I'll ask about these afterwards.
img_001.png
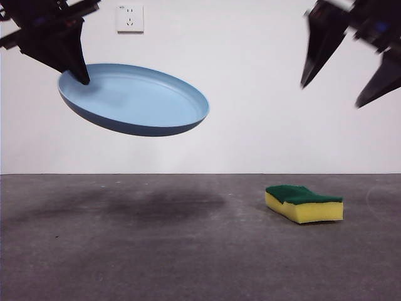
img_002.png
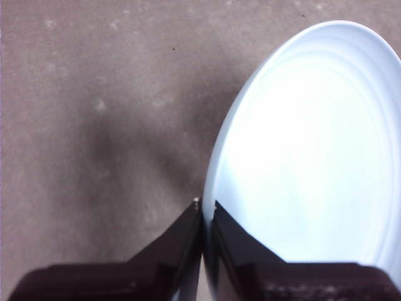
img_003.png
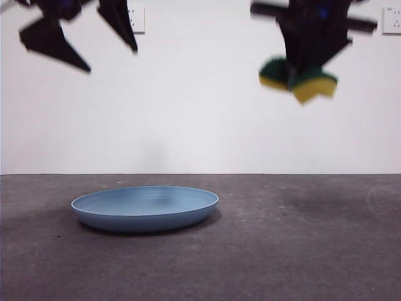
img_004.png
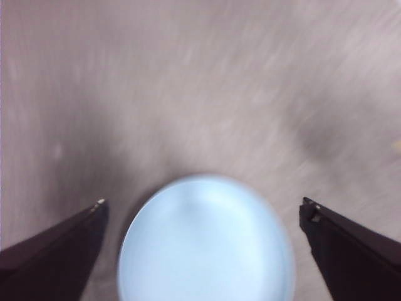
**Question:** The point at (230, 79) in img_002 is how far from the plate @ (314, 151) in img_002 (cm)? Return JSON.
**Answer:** {"value_cm": 23.9}

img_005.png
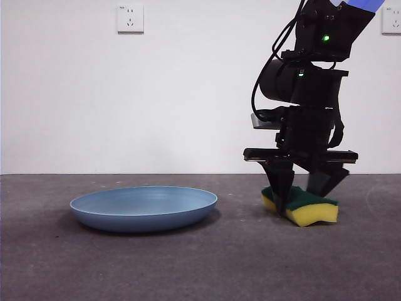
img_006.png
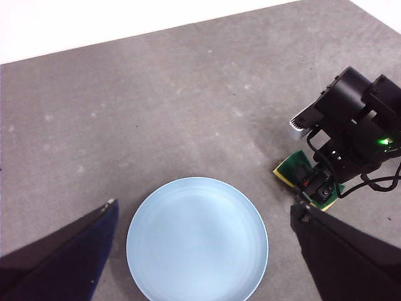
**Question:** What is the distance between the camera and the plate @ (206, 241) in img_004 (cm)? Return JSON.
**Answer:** {"value_cm": 35.0}

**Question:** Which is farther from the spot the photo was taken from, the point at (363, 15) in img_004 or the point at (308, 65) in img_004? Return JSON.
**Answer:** {"value": "point at (363, 15) in img_004"}

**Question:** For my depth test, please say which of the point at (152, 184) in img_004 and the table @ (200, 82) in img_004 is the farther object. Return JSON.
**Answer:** {"value": "table @ (200, 82) in img_004"}

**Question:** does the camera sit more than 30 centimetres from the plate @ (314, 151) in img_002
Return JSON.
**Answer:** {"value": false}

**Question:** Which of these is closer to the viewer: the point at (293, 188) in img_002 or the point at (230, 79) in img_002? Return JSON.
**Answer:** {"value": "point at (293, 188) in img_002"}

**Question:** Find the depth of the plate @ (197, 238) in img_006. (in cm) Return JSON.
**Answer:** {"value_cm": 42.9}

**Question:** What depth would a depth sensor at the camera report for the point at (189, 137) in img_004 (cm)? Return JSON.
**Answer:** {"value_cm": 41.9}

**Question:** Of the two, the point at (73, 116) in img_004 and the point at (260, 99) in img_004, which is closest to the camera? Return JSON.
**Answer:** {"value": "point at (73, 116) in img_004"}

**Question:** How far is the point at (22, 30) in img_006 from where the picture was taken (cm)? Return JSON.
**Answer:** {"value_cm": 58.4}

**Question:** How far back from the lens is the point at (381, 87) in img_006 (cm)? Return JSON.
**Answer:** {"value_cm": 31.4}

